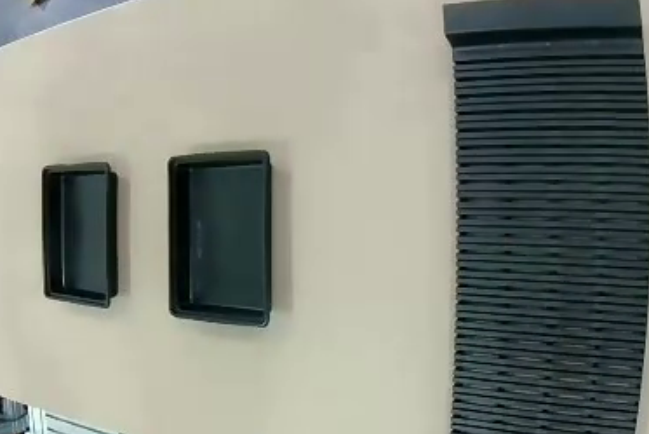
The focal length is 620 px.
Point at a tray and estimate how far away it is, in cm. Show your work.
Position in the image: (218, 189)
Edges: (220, 154), (220, 321)
Span in the image = 321 - 154 = 167 px
Real span ≈ 18.8 cm
Depth = focal length × real span / span in the image = 620 × 18.8 / 167 = 69.8 cm
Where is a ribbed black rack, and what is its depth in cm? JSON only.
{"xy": [554, 192], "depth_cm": 50.5}
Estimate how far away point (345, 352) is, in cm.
65.8
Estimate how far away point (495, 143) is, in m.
0.53
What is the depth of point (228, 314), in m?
0.70
